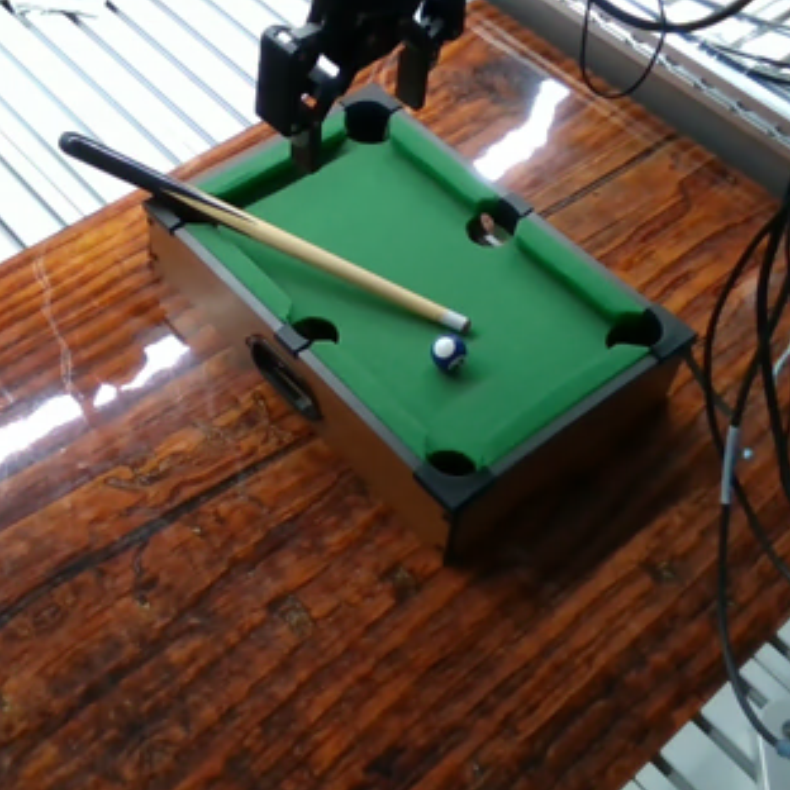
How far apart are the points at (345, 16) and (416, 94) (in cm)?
11.7
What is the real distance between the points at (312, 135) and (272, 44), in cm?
7.1
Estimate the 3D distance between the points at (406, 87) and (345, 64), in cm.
10.0
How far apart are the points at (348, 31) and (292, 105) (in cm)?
5.1
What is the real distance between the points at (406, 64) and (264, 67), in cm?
12.4
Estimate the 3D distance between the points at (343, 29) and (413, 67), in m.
0.098
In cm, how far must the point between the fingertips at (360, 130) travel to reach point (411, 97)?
4.3
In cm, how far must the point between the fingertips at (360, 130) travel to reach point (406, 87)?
4.4
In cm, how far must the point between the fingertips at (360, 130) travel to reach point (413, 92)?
4.4
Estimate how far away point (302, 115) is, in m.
0.681
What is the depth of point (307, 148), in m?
0.706
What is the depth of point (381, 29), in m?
0.674
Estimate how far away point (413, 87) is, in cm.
74.8
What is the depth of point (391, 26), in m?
0.679
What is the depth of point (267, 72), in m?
0.656
